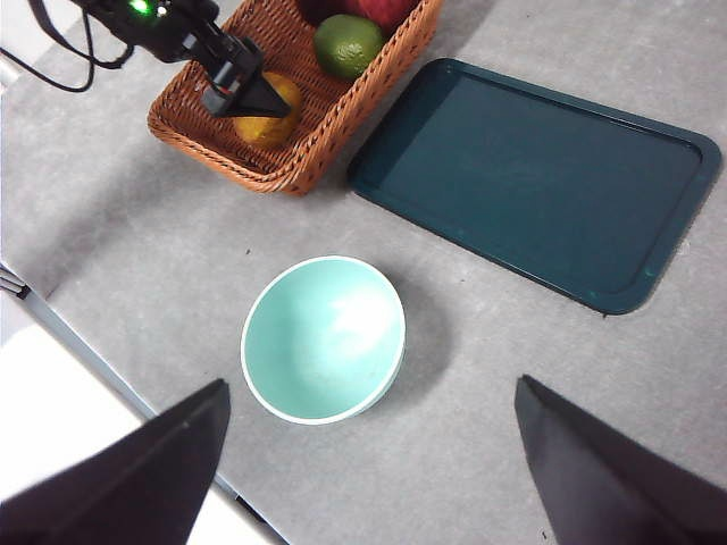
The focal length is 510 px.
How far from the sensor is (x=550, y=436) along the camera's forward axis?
0.102 meters

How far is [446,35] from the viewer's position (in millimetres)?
513

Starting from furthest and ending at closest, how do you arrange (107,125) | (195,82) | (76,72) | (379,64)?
(76,72) → (107,125) → (195,82) → (379,64)

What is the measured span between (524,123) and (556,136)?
3.0 cm

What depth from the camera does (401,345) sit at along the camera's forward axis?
1.115ft

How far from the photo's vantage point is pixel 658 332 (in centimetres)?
34.7

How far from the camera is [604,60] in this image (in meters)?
0.450

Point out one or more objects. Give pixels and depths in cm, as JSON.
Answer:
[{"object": "dark tray", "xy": [534, 170], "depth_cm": 41.9}]

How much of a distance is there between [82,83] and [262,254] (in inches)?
15.39

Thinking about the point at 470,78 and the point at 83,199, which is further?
the point at 83,199

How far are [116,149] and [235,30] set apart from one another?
0.192 metres

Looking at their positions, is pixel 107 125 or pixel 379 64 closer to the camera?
pixel 379 64

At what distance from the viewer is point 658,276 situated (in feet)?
1.170

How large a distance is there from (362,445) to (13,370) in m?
0.350

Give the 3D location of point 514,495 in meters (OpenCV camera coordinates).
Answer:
(0.090, 0.144, 0.330)

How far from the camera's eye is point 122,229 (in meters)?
0.521

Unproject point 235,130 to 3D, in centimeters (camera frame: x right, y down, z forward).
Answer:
(-14.1, -14.5, 52.8)

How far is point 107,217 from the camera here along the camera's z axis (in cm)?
53.4
